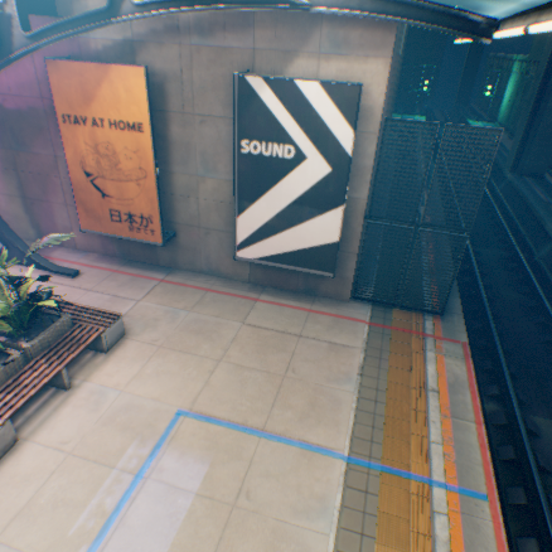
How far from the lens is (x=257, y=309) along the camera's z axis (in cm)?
1085

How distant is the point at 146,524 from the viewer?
230 inches

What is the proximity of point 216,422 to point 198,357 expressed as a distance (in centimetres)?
192

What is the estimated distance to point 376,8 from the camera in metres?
6.89

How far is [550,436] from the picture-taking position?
9177 millimetres

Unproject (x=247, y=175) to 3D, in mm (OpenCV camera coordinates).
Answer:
(-672, -2344, 9592)

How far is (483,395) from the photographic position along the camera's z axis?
10234 mm

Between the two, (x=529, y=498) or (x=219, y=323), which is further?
(x=219, y=323)

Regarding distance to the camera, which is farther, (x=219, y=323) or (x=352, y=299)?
(x=352, y=299)

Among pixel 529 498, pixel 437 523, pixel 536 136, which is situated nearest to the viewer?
pixel 437 523

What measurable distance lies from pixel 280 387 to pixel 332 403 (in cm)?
112

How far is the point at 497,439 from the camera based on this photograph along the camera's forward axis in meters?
9.05

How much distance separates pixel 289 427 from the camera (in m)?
7.49

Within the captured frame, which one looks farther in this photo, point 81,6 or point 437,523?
point 81,6

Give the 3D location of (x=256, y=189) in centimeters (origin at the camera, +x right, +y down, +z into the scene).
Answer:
(-47, -204, 969)

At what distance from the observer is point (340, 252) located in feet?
35.4

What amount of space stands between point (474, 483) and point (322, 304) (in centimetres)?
566

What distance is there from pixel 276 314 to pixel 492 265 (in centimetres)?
1093

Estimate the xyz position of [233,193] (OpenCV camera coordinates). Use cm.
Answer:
(-104, -200, 994)

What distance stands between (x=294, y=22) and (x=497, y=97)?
140 feet

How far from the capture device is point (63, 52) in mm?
10370

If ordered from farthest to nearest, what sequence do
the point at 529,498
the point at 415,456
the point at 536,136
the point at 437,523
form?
the point at 536,136 → the point at 529,498 → the point at 415,456 → the point at 437,523

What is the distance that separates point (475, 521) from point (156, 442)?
17.6 feet
